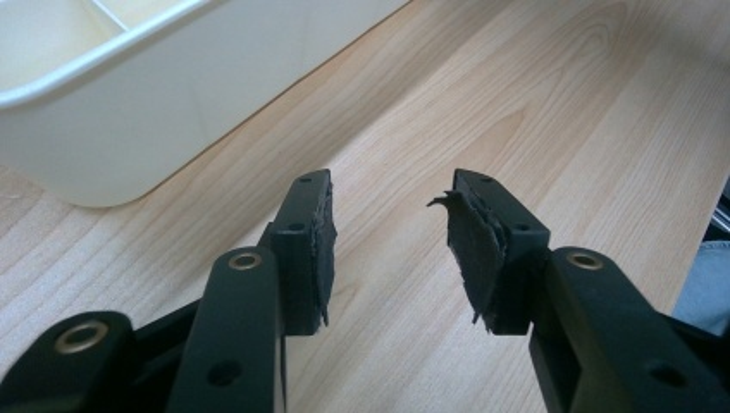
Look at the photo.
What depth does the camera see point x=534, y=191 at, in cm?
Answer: Roughly 19.6 cm.
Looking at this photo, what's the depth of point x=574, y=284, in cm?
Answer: About 6.7 cm.
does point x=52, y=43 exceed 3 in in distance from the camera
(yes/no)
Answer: yes
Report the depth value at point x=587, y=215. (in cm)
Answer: Close to 19.7 cm.
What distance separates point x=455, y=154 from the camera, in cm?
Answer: It's roughly 19.5 cm from the lens.
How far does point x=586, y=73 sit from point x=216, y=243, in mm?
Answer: Estimated: 244 mm.
